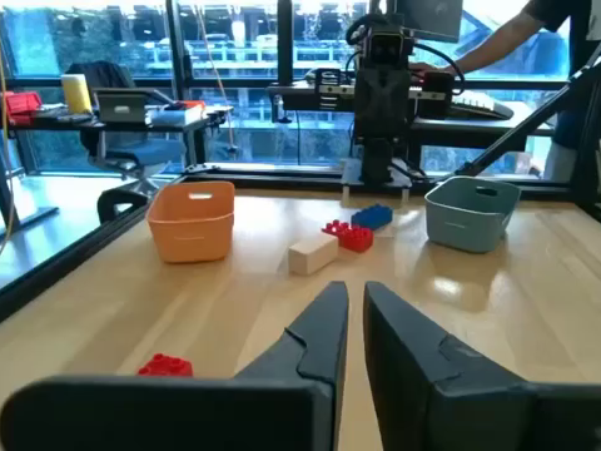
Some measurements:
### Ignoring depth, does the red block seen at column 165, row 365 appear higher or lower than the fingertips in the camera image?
Lower

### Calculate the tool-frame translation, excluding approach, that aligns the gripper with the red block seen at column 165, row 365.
12.8 cm to the left; 14.8 cm down

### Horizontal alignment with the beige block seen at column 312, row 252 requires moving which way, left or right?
Left

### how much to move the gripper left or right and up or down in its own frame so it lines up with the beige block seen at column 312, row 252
1.8 cm to the left; 13.2 cm down

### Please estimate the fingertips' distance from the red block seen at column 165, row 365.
25.2 cm

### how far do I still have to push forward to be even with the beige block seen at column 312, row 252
34.1 cm

